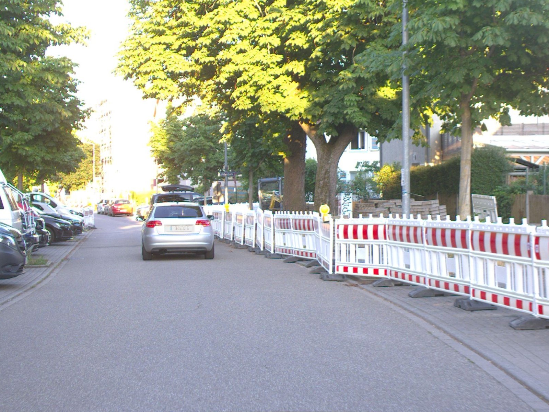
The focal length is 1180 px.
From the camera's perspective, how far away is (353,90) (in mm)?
34416

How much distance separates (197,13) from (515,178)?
1102cm

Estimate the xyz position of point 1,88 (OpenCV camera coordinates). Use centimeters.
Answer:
(-600, -257, 2581)

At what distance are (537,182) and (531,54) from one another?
13592 millimetres

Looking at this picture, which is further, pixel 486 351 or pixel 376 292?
pixel 376 292

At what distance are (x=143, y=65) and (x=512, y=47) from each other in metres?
18.8

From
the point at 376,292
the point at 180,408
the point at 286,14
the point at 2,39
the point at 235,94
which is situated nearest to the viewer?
the point at 180,408

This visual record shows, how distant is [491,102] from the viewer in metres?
20.5

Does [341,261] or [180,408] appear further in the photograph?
[341,261]

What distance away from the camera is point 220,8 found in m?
37.4

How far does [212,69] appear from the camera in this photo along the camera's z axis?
40.8 meters

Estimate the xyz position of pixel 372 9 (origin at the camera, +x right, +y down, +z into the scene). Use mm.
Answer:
(2587, -5158, 31111)

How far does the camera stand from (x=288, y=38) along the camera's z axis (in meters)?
35.0

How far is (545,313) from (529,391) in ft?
12.9

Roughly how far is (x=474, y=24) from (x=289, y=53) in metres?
14.8

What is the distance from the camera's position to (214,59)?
40.5 m

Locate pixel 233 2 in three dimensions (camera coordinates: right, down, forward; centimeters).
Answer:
(-124, -607, 3534)

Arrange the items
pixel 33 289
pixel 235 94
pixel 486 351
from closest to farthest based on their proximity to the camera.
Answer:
pixel 486 351 → pixel 33 289 → pixel 235 94

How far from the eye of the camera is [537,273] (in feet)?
42.9

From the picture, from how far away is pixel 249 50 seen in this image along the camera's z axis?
3935 cm

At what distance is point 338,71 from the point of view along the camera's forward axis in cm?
3578

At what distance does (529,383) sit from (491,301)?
5.52 meters

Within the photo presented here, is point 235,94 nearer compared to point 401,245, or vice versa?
point 401,245
